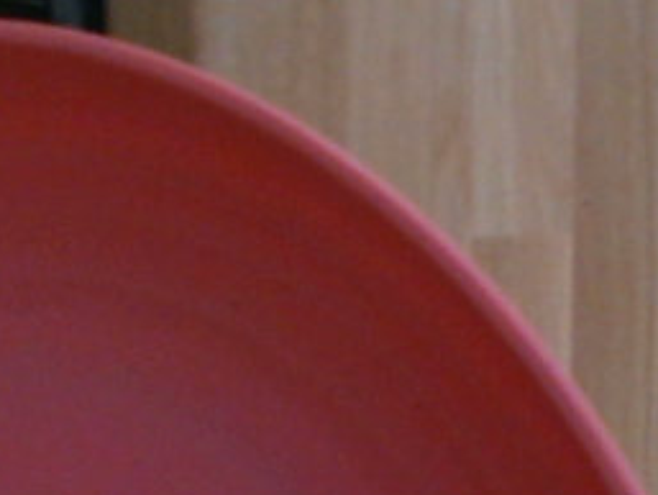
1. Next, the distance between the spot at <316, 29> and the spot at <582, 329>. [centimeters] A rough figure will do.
15 centimeters.
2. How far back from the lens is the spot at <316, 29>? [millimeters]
352 millimeters.
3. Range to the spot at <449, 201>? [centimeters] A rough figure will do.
39 centimeters.
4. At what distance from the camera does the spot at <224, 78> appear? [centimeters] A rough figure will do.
33 centimeters.
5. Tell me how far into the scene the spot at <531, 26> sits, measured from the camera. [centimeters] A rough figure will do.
42 centimeters.
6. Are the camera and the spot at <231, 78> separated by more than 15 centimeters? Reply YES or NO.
YES.
